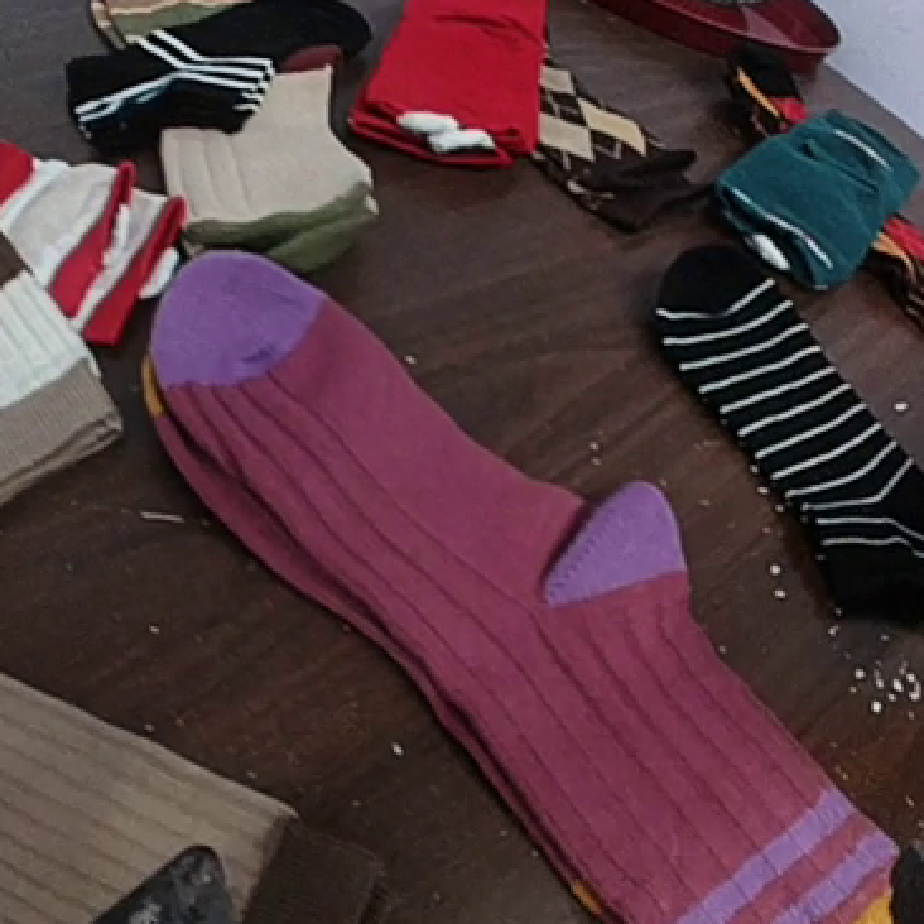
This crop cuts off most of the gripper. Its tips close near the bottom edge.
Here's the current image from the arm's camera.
The distance from the fingertips to the sock at (907, 544) is 25.7cm.
